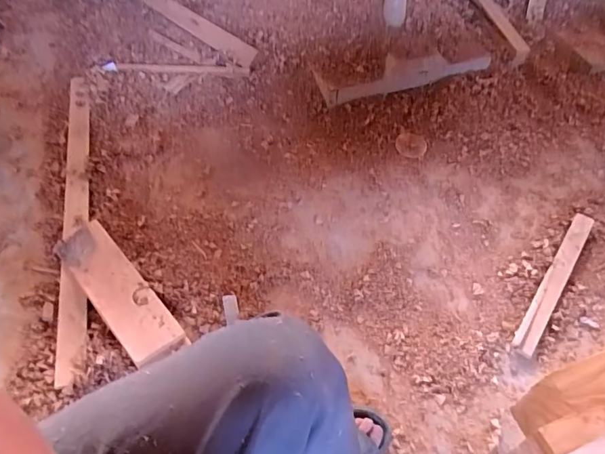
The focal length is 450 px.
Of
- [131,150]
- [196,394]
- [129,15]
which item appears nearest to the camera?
[196,394]

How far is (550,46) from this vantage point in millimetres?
1724

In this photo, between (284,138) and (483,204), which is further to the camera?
(284,138)

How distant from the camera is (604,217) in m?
1.18

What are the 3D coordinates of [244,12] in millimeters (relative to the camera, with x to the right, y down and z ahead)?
(-225, -842, 1795)

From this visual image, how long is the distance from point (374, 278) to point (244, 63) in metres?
0.88

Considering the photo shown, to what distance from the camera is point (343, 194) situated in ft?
4.10

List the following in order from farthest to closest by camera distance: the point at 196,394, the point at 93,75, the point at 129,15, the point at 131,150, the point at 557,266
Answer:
the point at 129,15, the point at 93,75, the point at 131,150, the point at 557,266, the point at 196,394

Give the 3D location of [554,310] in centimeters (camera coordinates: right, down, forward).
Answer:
(56.9, 18.7, 99.8)

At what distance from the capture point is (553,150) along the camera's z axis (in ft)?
4.61

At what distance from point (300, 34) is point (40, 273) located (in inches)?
44.26

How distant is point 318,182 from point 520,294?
0.60 meters

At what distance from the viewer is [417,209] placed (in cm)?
120.3

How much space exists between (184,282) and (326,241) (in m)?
0.35

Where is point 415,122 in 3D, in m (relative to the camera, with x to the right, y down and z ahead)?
(0.367, -0.337, 1.455)

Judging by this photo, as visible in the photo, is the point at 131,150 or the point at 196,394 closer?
the point at 196,394

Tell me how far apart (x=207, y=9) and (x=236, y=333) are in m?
1.66

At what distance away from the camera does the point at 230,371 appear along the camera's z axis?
374 mm

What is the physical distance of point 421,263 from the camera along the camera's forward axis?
1084 millimetres

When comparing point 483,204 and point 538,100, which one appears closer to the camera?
point 483,204

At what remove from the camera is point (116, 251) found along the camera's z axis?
1039 mm

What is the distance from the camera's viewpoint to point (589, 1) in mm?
1729

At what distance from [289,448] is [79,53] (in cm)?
161.5
